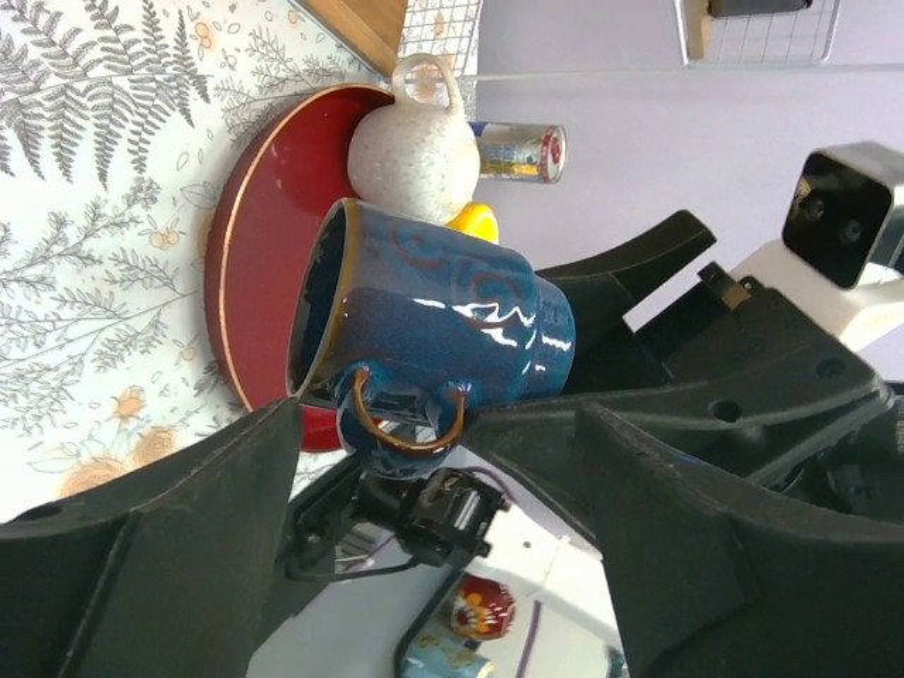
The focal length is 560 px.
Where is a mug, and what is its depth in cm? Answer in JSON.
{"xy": [424, 318], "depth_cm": 14.8}
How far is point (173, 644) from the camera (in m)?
0.079
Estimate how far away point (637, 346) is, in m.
0.231
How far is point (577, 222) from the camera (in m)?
0.666
